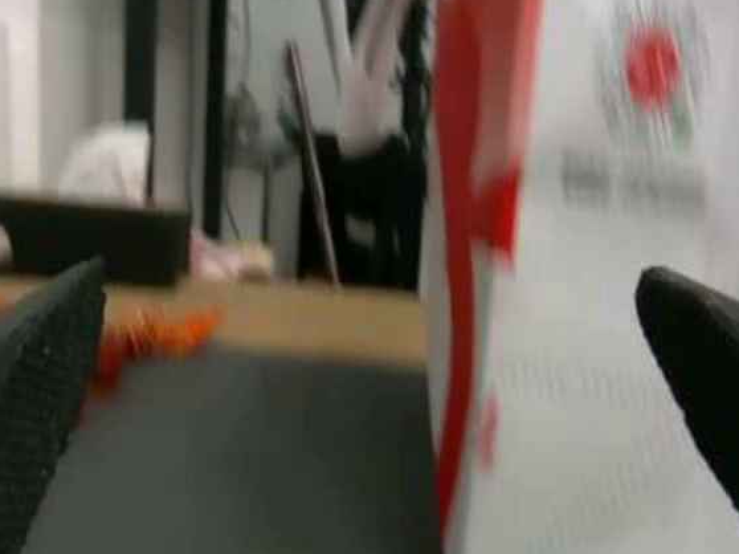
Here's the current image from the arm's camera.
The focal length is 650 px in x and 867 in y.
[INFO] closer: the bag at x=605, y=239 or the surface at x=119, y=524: The bag at x=605, y=239.
